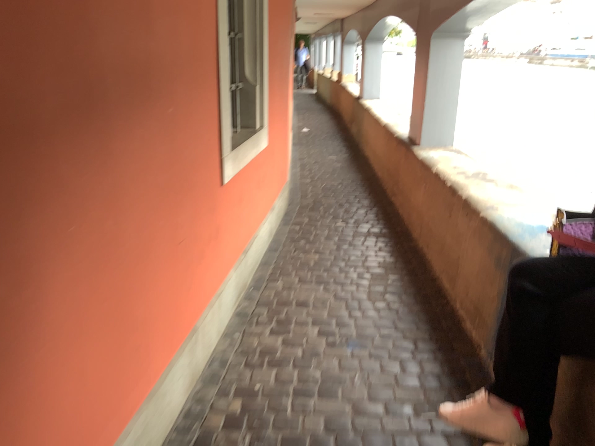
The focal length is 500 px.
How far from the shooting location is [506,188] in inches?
113

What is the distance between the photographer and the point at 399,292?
2.98 meters

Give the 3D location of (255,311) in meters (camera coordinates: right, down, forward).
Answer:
(-0.20, 0.48, 2.73)

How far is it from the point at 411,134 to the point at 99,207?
3187 millimetres

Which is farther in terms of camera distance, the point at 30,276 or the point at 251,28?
the point at 251,28

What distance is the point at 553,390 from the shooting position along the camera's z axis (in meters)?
1.52

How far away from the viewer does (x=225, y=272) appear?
102 inches

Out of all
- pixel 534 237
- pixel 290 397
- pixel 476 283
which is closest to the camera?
pixel 290 397

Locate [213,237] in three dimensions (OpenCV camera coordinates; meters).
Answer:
(-0.37, 0.06, 2.34)

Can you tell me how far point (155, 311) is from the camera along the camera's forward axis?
1706 mm

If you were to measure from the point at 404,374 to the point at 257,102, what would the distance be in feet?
6.19

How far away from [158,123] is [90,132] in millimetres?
407

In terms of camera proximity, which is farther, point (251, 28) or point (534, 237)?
point (251, 28)

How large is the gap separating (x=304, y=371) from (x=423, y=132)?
245 cm

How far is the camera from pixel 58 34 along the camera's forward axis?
1.04m

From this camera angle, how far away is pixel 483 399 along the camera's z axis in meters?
1.49

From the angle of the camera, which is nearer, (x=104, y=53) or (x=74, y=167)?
(x=74, y=167)

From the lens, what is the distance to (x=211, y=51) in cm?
208

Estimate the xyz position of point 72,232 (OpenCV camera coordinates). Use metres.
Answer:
(-0.51, 0.02, 1.16)

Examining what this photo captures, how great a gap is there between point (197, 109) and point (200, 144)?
0.47ft

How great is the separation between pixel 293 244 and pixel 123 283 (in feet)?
7.56

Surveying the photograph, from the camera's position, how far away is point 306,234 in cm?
388

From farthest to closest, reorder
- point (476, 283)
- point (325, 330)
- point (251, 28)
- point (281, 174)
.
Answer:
point (281, 174) → point (251, 28) → point (325, 330) → point (476, 283)
